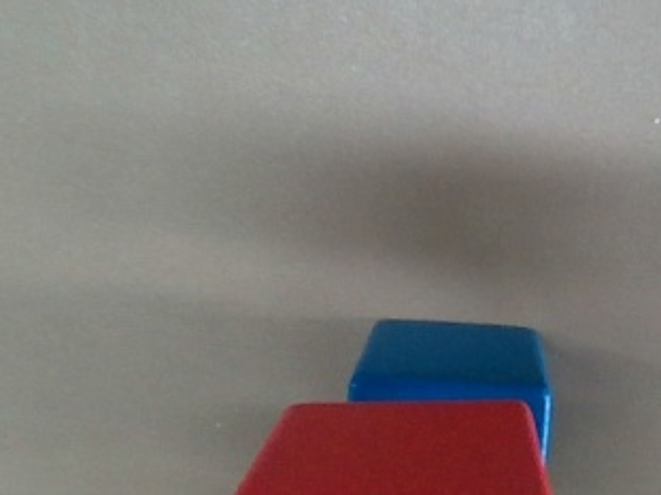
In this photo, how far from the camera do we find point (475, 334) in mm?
232

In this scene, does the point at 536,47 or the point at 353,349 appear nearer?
the point at 536,47

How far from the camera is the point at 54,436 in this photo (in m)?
0.272

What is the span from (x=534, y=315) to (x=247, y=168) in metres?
0.093

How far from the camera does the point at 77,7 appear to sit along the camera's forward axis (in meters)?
0.240

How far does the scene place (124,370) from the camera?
262 mm

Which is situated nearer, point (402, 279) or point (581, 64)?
point (581, 64)

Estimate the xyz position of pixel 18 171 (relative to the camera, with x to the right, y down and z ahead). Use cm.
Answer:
(-8.8, -2.2, 25.4)

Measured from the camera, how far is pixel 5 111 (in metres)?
0.250

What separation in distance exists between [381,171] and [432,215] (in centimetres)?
1.9

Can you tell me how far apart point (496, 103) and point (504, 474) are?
12.2 cm

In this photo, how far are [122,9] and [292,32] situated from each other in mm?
47

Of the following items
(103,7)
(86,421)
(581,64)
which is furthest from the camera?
(86,421)

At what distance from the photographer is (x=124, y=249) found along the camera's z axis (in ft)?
0.832

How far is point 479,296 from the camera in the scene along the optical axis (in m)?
0.237

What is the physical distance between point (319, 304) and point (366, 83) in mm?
66

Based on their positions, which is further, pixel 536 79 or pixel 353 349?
pixel 353 349

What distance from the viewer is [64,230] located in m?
0.255

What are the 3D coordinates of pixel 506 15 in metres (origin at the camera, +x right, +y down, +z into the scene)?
(0.048, -0.063, 0.219)

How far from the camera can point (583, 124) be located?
0.221 metres

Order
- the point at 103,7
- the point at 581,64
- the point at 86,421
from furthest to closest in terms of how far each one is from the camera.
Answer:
the point at 86,421 > the point at 103,7 > the point at 581,64

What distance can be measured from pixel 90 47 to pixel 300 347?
0.103 metres

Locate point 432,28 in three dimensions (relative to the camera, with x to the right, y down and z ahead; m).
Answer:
(0.028, -0.059, 0.223)
